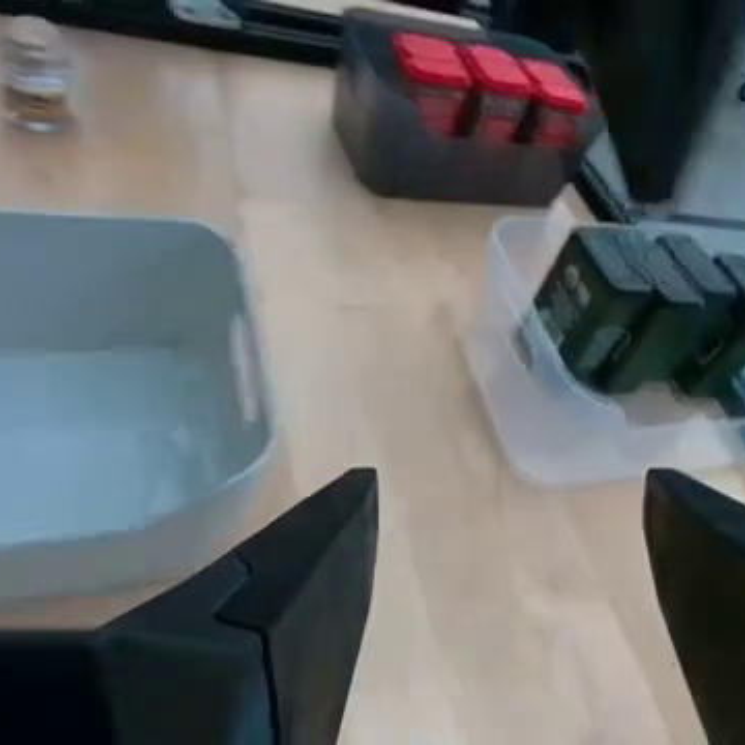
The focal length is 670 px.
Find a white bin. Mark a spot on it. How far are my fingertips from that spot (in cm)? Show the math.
Where the fingertips would meet: pixel (512, 489), depth ≈ 10.9 cm
White bin: pixel (25, 427), depth ≈ 29.4 cm
Ahead = object depth − fingertip depth = 29.4 − 10.9 = 18.5 cm
Right of the fingertips ≈ -19.7 cm
Down from the fingertips ≈ 0.5 cm
Total distance = √(ahead² + right² + down²) = √(18.5² + (-19.7)² + 0.5²) = 27.0 cm
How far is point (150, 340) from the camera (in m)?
0.336
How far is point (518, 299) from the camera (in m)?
0.343
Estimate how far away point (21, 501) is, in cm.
27.3
